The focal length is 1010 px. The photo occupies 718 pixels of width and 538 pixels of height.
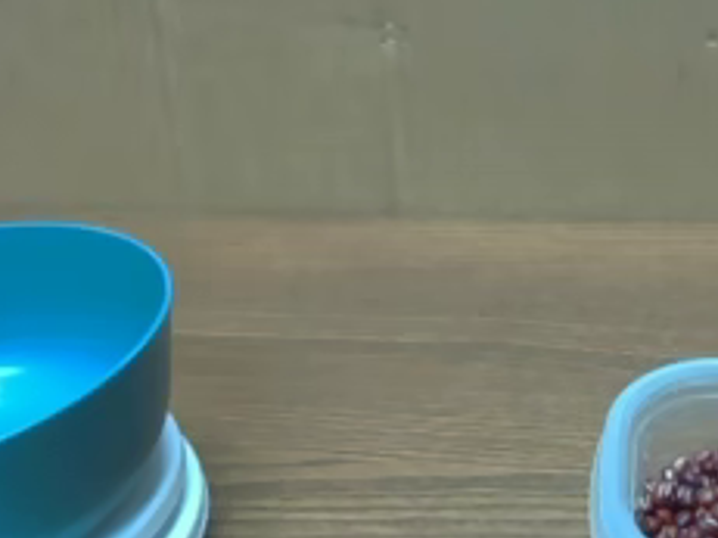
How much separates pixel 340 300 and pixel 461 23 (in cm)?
18.1

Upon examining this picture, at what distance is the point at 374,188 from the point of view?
25.89 inches

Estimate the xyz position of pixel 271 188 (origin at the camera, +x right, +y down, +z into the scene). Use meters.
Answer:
(-0.055, -0.054, 0.678)

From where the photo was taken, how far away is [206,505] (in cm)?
39.1

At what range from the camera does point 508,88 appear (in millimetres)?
604

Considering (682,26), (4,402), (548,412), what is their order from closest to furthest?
1. (4,402)
2. (548,412)
3. (682,26)

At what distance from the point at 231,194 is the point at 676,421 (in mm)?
418

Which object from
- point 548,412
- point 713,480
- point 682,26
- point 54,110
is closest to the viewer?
point 713,480

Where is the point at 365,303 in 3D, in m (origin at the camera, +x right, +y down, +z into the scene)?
(0.005, 0.019, 0.558)

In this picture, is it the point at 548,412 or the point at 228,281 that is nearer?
the point at 548,412

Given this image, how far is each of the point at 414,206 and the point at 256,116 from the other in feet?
0.385

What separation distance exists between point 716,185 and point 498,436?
0.255 meters

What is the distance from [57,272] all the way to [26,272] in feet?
0.045

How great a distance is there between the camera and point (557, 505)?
0.389 meters

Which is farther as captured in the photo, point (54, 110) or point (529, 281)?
point (54, 110)

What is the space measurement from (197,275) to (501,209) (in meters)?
0.193

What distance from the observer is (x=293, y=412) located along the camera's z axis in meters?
0.466

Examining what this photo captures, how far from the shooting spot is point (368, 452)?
0.433 metres

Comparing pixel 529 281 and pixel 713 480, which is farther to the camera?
pixel 529 281

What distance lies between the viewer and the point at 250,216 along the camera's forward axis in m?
0.687

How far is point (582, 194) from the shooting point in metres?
0.619

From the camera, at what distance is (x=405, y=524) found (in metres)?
0.388

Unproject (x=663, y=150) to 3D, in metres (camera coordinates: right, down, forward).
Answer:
(0.185, -0.071, 0.593)
